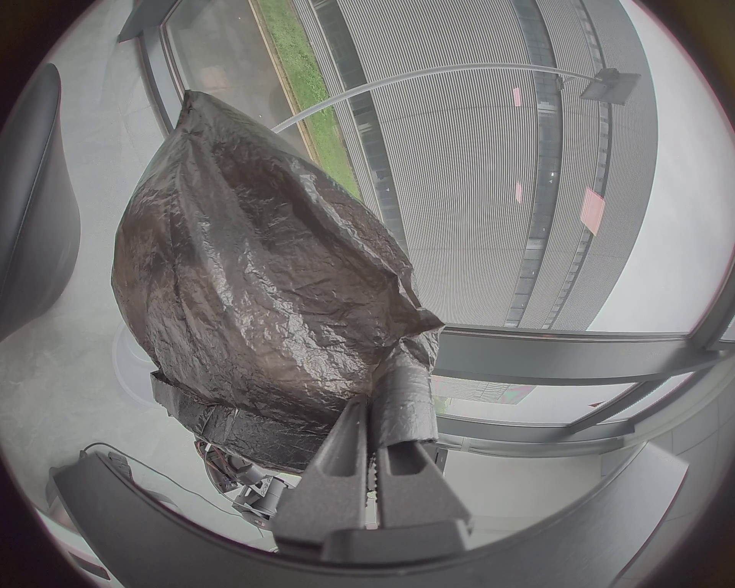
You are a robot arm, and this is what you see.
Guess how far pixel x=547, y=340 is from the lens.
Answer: about 0.504 meters
